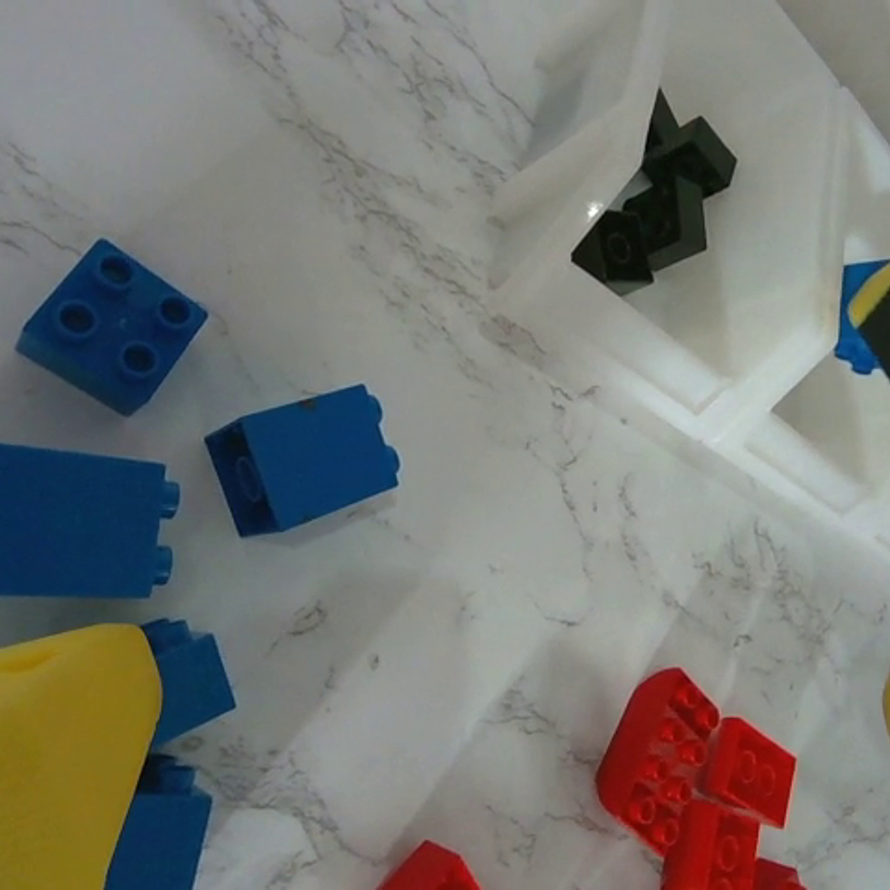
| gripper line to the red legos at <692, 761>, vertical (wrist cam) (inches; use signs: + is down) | 7.0 |
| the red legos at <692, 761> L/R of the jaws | right |
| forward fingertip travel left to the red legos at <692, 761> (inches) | 4.7 |
